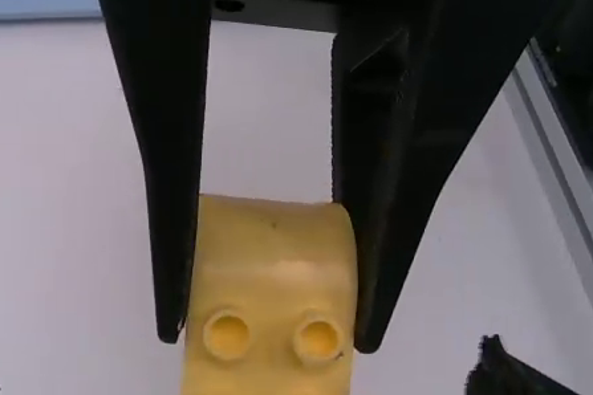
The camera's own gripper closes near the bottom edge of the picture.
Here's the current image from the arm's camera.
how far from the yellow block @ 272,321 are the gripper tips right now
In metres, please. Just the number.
0.014
